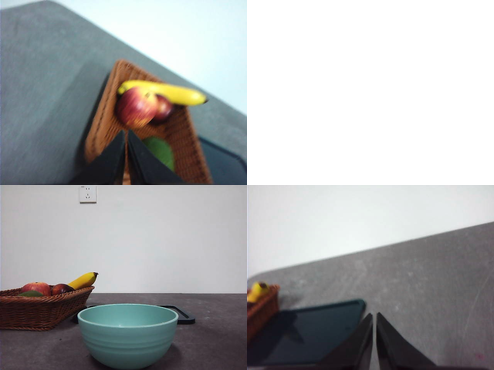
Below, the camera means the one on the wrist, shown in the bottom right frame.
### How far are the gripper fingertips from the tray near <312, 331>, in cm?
Approximately 29.3 centimeters

